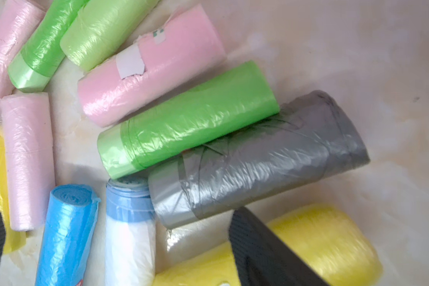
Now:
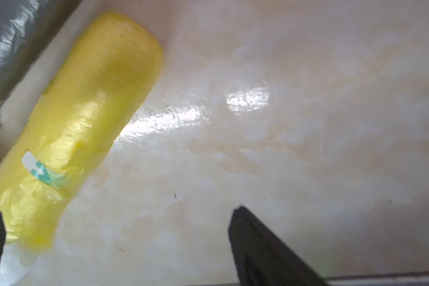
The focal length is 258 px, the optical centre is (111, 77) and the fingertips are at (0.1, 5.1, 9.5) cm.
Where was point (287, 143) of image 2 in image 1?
out of view
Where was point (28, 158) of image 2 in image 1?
out of view
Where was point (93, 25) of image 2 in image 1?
[321, 215]
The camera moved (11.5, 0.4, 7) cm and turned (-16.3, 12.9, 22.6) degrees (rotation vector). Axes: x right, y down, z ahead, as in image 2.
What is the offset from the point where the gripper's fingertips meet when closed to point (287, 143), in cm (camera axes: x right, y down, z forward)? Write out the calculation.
In image 1: out of view, so can't triangulate
Depth by eye ≈ 16.3 cm
Right of the camera ≈ 11.1 cm
Down from the camera ≈ 3.9 cm
From the fingertips = (right, down, depth) - fingertips = (11.1, 3.9, 16.3) - (0.1, 5.1, 9.5) = (11.0, -1.2, 6.8) cm
Between the fingers? no
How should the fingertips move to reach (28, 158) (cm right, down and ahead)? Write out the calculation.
In image 1: out of view, so can't triangulate
Depth by eye ≈ 14.8 cm
Right of the camera ≈ -4.7 cm
Down from the camera ≈ 4.3 cm
From the fingertips = (right, down, depth) - fingertips = (-4.7, 4.3, 14.8) - (0.1, 5.1, 9.5) = (-4.8, -0.8, 5.3) cm
Between the fingers? no
